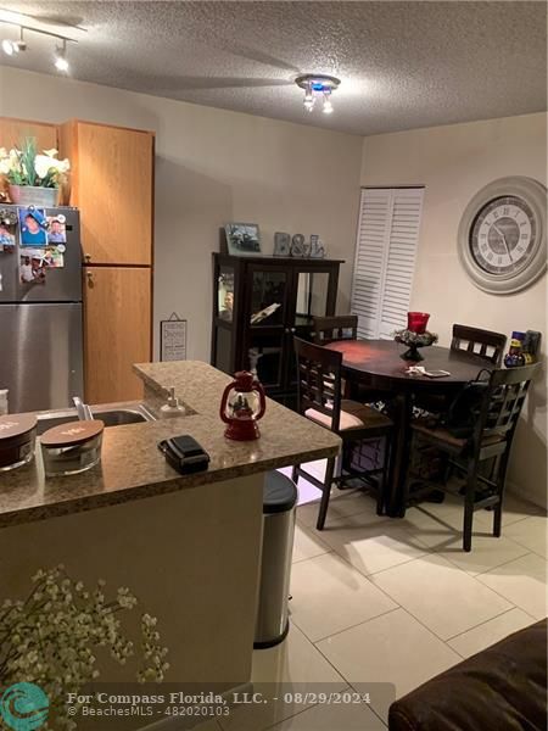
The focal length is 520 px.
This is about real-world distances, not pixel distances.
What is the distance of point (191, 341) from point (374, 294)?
1686 mm

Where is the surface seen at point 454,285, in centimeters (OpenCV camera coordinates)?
(135, -59, 388)

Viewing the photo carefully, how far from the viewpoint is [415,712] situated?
0.97 m

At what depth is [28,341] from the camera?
300cm

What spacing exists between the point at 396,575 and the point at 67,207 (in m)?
2.66

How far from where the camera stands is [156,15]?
2.13 meters

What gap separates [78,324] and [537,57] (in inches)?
108

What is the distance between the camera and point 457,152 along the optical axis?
379 cm

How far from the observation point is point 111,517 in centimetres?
138

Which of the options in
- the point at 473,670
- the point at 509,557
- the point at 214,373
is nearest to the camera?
the point at 473,670

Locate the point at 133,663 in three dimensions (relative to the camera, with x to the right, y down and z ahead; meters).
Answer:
(-0.41, 0.88, 1.53)

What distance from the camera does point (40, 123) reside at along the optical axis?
3248 mm

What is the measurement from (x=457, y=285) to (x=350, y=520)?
6.35ft

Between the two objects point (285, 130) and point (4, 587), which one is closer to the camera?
point (4, 587)

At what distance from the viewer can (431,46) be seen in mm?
2273

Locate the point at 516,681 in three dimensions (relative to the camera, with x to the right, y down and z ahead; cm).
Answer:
(49, 64, 105)

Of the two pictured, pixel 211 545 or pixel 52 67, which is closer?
pixel 211 545

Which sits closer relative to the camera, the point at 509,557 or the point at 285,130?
the point at 509,557

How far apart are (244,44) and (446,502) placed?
2.83 meters

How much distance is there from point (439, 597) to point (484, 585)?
0.91 feet

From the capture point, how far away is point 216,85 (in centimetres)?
322

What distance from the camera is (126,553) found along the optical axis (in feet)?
4.67

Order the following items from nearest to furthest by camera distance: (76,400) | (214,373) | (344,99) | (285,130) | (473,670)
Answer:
(473,670) → (76,400) → (214,373) → (344,99) → (285,130)
